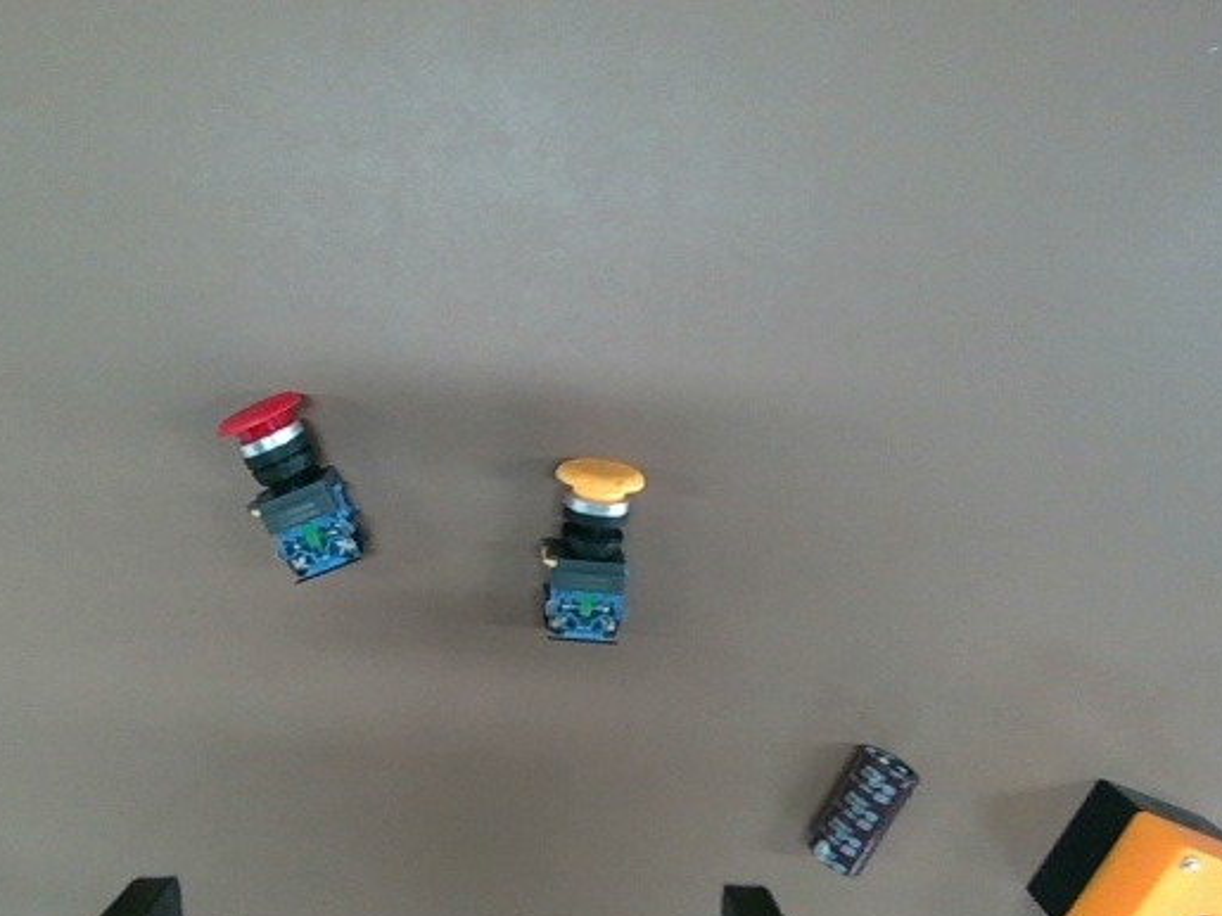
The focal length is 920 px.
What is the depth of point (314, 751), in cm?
46.8
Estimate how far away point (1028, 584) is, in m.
0.447
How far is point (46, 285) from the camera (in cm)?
39.5
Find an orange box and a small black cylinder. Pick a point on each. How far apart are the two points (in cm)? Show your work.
Orange box: pixel (1159, 898), depth ~ 43.0 cm
Small black cylinder: pixel (860, 805), depth ~ 45.8 cm
Gap across the image ~ 13.7 cm
Depth gap = 45.8 - 43.0 = 2.8 cm
Total distance = sqrt(gap across the image**2 + depth gap**2) = sqrt(13.7**2 + 2.8**2) = 14.0 cm
